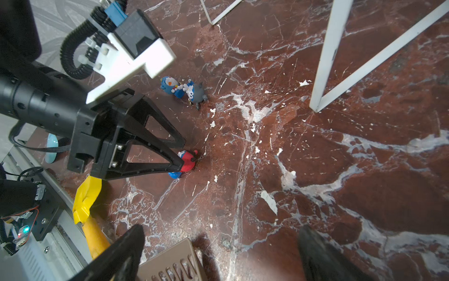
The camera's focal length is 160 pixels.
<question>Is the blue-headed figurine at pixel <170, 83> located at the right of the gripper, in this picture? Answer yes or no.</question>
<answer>no</answer>
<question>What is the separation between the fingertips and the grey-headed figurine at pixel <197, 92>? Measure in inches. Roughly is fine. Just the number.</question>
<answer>8</answer>
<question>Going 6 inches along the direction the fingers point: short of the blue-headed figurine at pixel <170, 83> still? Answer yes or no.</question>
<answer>yes</answer>
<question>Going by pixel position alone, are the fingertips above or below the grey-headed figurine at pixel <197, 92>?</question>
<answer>below</answer>
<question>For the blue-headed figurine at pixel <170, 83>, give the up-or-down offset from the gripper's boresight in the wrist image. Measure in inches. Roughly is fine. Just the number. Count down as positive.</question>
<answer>-2</answer>
